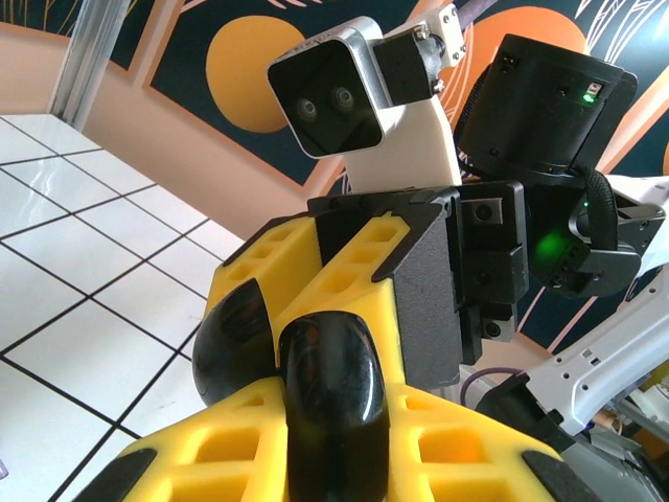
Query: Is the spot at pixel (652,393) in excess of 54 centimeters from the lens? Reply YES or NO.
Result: YES
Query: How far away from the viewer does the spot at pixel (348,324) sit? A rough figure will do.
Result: approximately 8 centimeters
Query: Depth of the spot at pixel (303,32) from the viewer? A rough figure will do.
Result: approximately 64 centimeters
